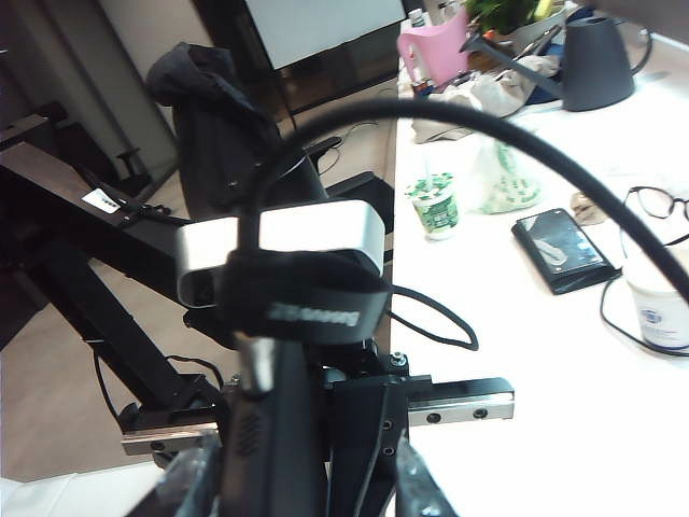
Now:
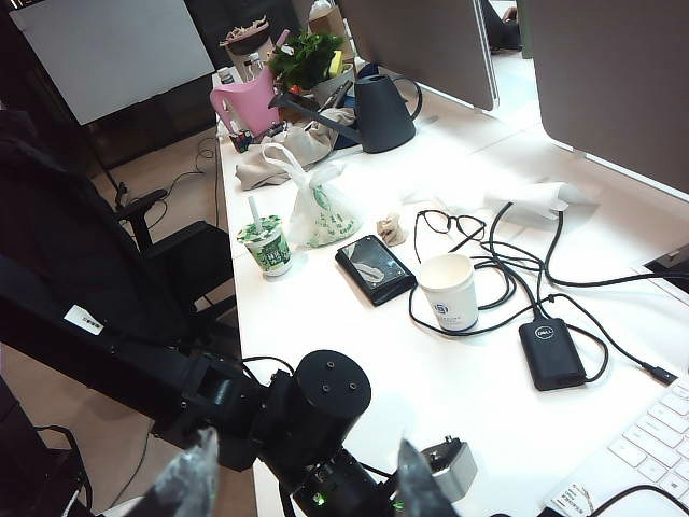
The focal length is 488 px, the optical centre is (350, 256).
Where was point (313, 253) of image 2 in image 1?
[486, 220]
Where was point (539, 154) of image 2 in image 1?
out of view
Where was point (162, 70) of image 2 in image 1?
[354, 17]
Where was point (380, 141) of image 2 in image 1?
[587, 98]
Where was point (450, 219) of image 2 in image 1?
[675, 201]
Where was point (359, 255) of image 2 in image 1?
[540, 231]
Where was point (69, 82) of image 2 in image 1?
[270, 27]
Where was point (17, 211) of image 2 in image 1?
[211, 143]
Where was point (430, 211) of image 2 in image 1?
[646, 188]
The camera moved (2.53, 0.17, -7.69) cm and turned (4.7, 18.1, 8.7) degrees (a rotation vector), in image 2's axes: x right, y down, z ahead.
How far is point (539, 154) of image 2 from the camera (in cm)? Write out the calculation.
Match in image 1: out of view, so can't triangulate
Estimated depth ~ 98.3 cm
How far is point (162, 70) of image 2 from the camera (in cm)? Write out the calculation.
Match in image 1: (354, 17)
Lens distortion: small
Without the rotation = (354, 17) rotated by (-4.7, -18.1, -8.7) degrees = (163, 66)
Shift in y = 66 - 70 = -4 px, too small to triangulate
Estimated depth ~ 424.6 cm
